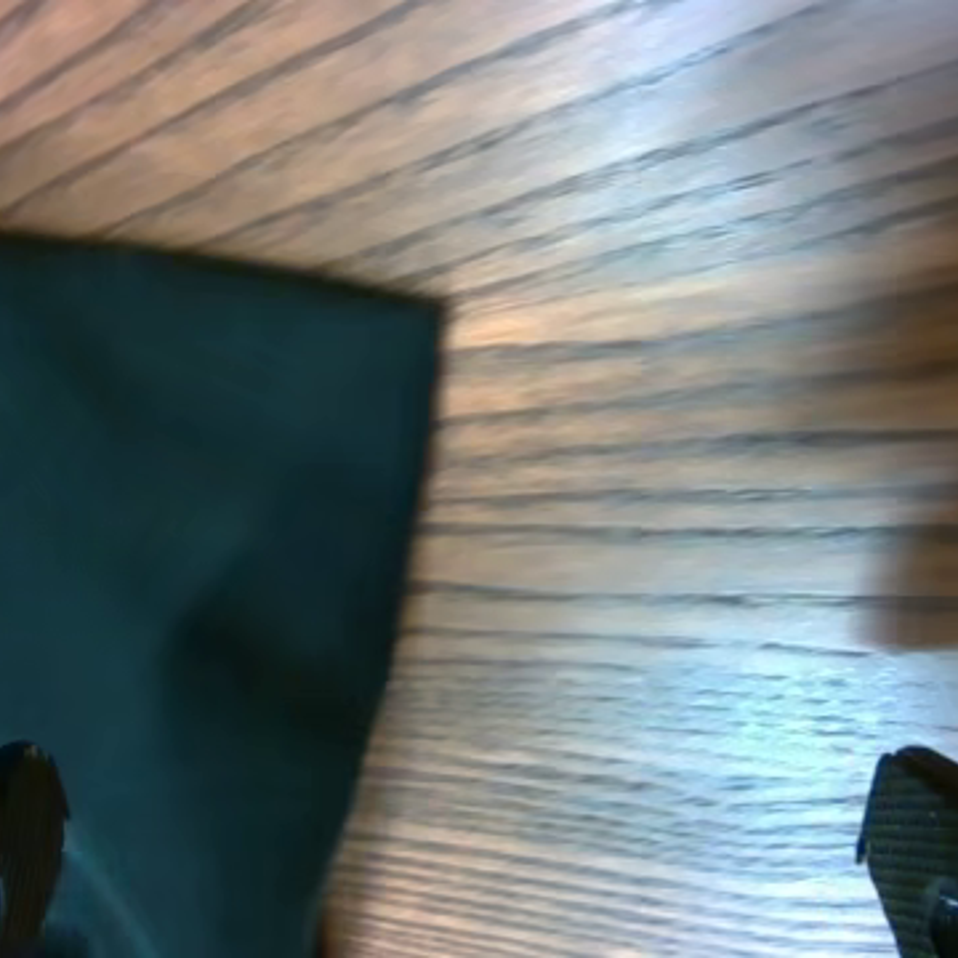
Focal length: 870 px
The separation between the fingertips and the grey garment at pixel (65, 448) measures 9.8 cm.
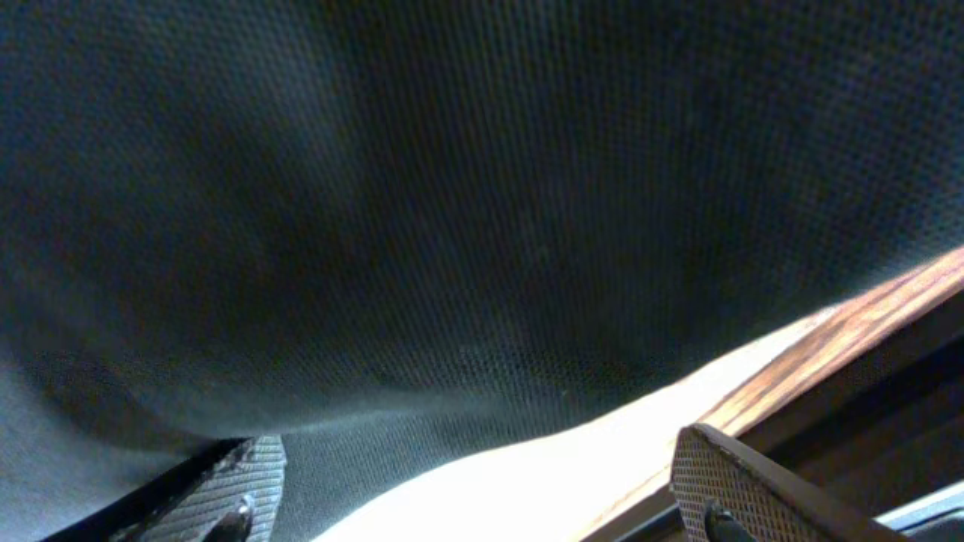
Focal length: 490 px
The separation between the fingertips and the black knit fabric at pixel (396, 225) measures 5.1 cm.
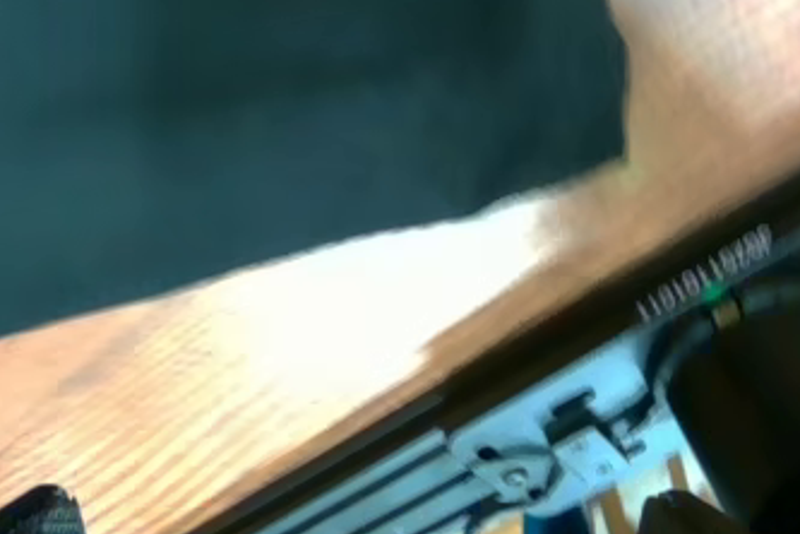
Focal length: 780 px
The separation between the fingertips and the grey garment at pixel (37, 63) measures 15.4 cm.
